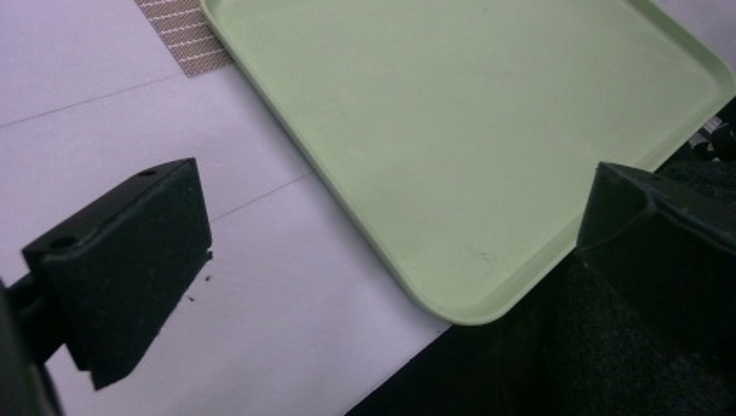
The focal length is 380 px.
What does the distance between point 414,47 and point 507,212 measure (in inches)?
5.28

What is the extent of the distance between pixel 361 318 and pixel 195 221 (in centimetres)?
11.1

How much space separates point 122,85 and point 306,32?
115 millimetres

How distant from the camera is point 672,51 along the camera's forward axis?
0.345 metres

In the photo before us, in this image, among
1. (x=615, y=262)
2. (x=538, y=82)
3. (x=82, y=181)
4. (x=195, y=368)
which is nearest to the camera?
(x=615, y=262)

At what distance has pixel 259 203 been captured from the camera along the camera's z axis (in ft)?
0.624

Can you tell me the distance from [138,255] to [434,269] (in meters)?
0.150

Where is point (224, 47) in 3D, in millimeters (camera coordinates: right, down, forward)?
(-89, -99, 231)

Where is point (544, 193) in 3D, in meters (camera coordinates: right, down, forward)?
(0.110, -0.009, 0.234)

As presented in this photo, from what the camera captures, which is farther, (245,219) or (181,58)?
(181,58)

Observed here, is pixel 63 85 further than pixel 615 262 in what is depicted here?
Yes

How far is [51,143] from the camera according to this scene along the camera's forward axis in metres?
0.179

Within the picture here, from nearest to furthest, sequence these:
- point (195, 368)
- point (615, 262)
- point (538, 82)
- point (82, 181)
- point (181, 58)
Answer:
1. point (615, 262)
2. point (195, 368)
3. point (82, 181)
4. point (181, 58)
5. point (538, 82)

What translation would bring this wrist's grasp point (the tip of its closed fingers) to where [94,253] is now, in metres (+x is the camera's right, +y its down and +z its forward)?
(-0.046, 0.012, -0.052)

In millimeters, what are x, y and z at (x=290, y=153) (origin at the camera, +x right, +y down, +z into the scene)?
(-43, -30, 209)

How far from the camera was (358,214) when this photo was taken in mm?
191

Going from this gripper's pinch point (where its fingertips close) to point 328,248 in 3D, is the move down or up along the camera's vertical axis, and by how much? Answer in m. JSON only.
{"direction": "down", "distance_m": 0.025}

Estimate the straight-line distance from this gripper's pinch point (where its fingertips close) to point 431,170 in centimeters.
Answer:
12.0

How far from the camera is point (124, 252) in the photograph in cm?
6.2

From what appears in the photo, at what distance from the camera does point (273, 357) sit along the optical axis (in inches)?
6.29

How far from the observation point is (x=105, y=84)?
0.656ft

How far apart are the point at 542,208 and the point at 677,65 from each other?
0.791 feet

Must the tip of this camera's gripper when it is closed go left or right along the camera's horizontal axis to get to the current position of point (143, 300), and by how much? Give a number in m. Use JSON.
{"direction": "left", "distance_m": 0.045}

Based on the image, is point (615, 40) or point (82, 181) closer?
point (82, 181)

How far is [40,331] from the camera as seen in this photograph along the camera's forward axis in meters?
0.053

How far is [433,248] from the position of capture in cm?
19.9

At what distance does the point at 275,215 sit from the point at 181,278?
4.42 inches
